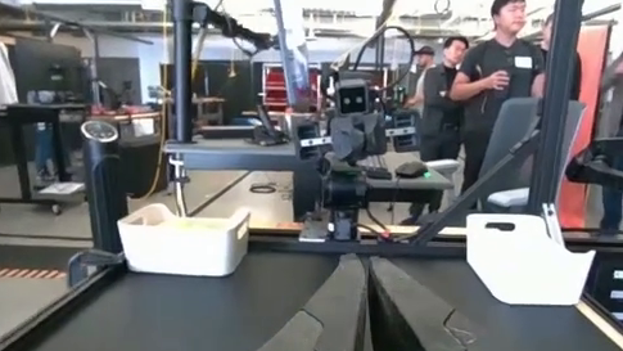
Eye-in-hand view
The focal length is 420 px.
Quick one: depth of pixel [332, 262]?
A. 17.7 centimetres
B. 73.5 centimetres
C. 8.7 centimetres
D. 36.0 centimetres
B

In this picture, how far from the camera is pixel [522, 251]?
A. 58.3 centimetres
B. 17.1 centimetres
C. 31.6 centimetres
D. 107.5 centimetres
A

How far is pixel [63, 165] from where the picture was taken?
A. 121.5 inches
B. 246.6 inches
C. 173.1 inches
C

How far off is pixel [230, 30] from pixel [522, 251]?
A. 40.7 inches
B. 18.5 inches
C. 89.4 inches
A

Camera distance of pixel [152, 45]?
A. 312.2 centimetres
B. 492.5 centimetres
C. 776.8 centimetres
B

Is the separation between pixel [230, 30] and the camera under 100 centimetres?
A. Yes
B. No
B

